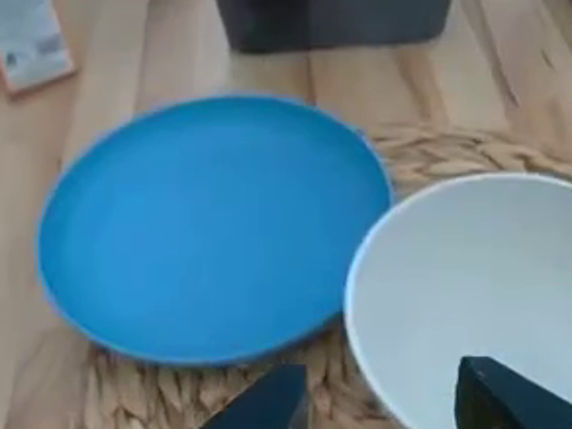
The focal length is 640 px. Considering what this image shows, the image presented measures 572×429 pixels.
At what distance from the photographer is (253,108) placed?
16.63 inches

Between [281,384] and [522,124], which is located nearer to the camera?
[281,384]

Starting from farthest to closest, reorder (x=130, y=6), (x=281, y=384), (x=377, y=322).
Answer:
1. (x=130, y=6)
2. (x=377, y=322)
3. (x=281, y=384)

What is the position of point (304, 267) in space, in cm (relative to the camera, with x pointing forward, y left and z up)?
(35.8, -1.1, -3.0)

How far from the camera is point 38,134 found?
483 mm

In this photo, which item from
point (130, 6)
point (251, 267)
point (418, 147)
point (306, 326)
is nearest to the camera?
point (306, 326)

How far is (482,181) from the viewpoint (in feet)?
0.99

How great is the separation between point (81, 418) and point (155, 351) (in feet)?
0.17

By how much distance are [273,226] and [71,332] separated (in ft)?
0.43

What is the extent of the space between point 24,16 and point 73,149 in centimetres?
9.7

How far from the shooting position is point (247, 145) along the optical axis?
16.48 inches

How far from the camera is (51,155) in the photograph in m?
0.47

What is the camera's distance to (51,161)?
0.46m

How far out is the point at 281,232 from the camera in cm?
37.9

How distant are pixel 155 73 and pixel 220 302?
0.799 ft

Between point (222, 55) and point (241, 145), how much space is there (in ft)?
0.47

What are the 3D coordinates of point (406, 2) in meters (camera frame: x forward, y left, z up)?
(0.504, -0.095, 0.164)

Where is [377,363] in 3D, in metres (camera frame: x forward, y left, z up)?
(0.266, -0.039, -0.064)

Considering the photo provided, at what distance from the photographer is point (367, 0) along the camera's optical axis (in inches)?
19.77

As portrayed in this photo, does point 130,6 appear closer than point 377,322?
No

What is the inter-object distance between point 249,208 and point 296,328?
0.10 metres

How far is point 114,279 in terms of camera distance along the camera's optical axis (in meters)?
0.36

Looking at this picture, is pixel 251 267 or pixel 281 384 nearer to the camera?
pixel 281 384
